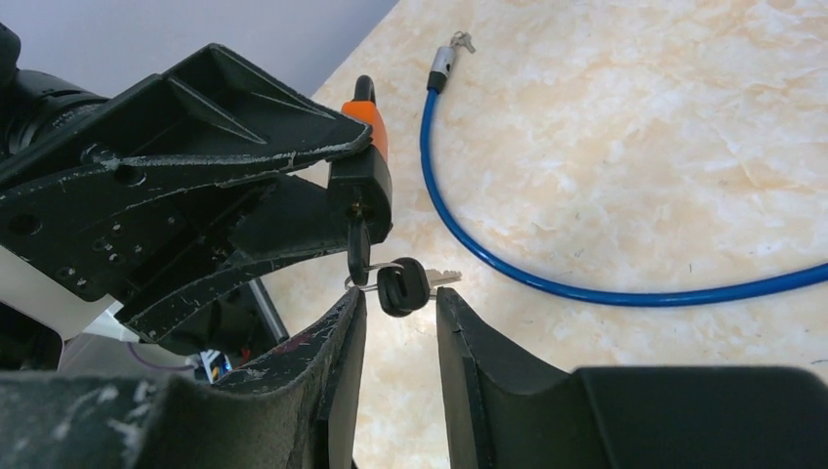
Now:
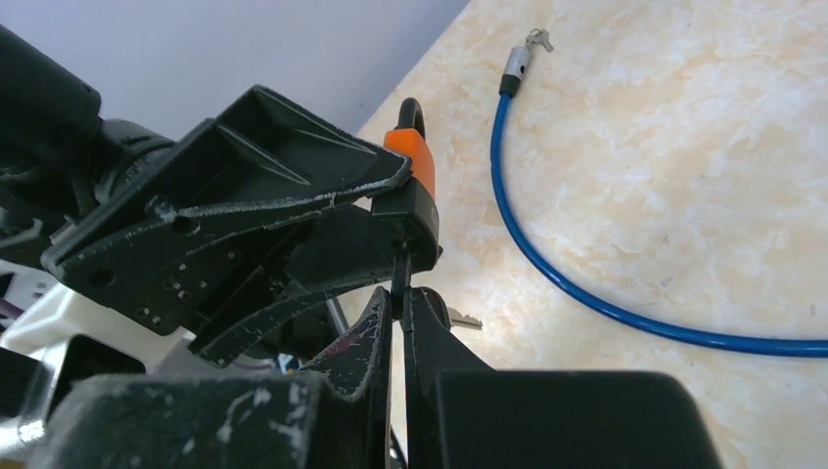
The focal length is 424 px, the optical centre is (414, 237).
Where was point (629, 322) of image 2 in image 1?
[550, 290]
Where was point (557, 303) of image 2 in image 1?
[486, 279]
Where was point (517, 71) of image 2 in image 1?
[443, 69]
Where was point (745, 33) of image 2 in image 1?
[633, 44]
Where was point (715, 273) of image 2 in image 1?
[617, 243]
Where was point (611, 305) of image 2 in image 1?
[535, 276]
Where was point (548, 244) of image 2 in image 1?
[476, 226]
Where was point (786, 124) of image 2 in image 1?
[666, 119]
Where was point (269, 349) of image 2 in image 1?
[194, 342]
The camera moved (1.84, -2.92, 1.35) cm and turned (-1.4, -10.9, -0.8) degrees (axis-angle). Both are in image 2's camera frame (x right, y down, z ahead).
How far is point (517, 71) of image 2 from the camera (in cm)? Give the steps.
Same point in image 1: (443, 69)
Lens distortion: small
Corrected for the turn = (443, 69) rotated by (1.4, 10.9, 0.8) degrees = (529, 52)
Disparity in y = 52 − 71 = -19 px
Pixels from centre = 52 − 237 = -185 px
Depth = (focal length × move down − pixels from centre × move ahead) ÷ disparity = (424 × (-2.92) − (-185) × 1.35) ÷ (-19) = (-1238.08 − (-249.75)) ÷ (-19) = -988.33 ÷ (-19) = 52.0 cm
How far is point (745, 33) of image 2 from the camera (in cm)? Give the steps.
Same point in image 1: (633, 44)
Lens distortion: small
Corrected for the turn = (633, 44) rotated by (1.4, 10.9, 0.8) degrees = (755, 9)
Disparity in y = 9 − 33 = -24 px
Pixels from centre = 9 − 237 = -228 px
Depth = (focal length × move down − pixels from centre × move ahead) ÷ disparity = (424 × (-2.92) − (-228) × 1.35) ÷ (-24) = (-1238.08 − (-307.8)) ÷ (-24) = -930.28 ÷ (-24) = 38.8 cm
